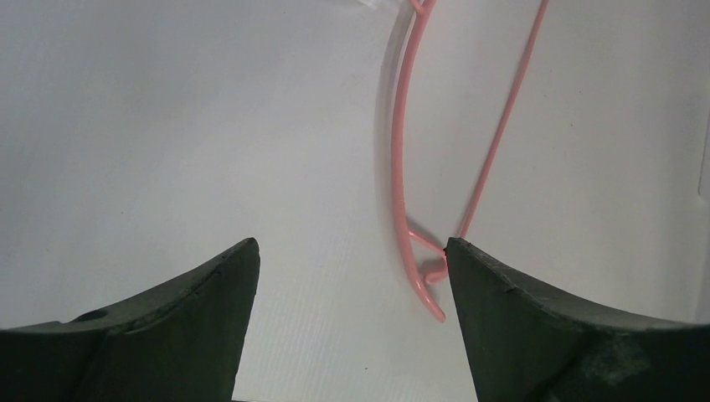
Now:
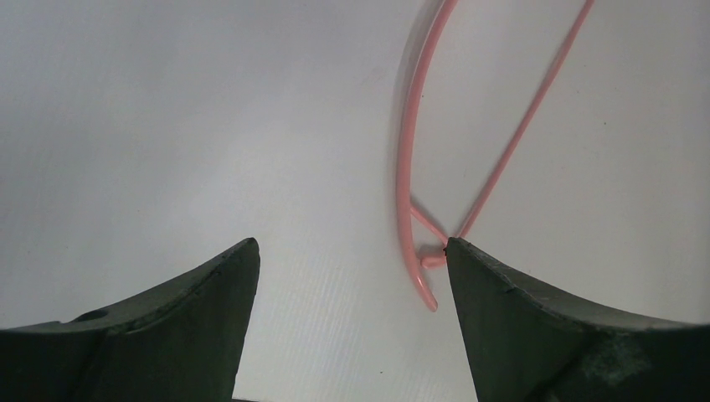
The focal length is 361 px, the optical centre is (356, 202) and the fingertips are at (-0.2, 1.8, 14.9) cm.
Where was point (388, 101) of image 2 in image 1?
[371, 107]
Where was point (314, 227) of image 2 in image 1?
[302, 230]
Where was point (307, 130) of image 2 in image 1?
[293, 134]
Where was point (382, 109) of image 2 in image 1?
[366, 114]
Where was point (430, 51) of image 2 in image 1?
[410, 61]
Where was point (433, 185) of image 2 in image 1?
[427, 203]
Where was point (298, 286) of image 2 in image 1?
[286, 287]
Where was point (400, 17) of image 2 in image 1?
[379, 25]
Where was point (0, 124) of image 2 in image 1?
out of view
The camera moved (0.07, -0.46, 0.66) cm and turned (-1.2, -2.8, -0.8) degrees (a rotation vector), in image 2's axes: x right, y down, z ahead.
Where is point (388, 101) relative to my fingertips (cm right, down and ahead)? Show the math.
Same point in image 1: (371, 107)
Lens distortion: small
Corrected for the turn = (371, 107) rotated by (1.2, 2.8, 0.8) degrees = (390, 99)
Shift in x = 390 - 388 = 2 px, too small to triangulate
Estimated depth ≈ 24.9 cm
Right of the camera = (x - centre x) × depth / focal length = (388 - 356) × 24.9 / 361 = 2.2 cm
Down from the camera = (y - centre y) × depth / focal length = (101 - 202) × 24.9 / 361 = -7.0 cm
From the fingertips = (right, down, depth) - fingertips = (2.2, -7.0, 24.9) - (-0.2, 1.8, 14.9) = (2.4, -8.8, 10.0) cm
Between the fingers? no
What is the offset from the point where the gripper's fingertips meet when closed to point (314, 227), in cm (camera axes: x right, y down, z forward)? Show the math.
Same point in image 1: (302, 230)
Lens distortion: small
Corrected for the turn = (302, 230) rotated by (1.2, 2.8, 0.8) degrees = (320, 222)
Shift in x = 320 - 314 = 6 px, too small to triangulate
Estimated depth ≈ 23.5 cm
Right of the camera = (x - centre x) × depth / focal length = (314 - 356) × 23.5 / 361 = -2.7 cm
Down from the camera = (y - centre y) × depth / focal length = (227 - 202) × 23.5 / 361 = 1.6 cm
From the fingertips = (right, down, depth) - fingertips = (-2.7, 1.6, 23.5) - (-0.2, 1.8, 14.9) = (-2.5, -0.2, 8.6) cm
Between the fingers? no
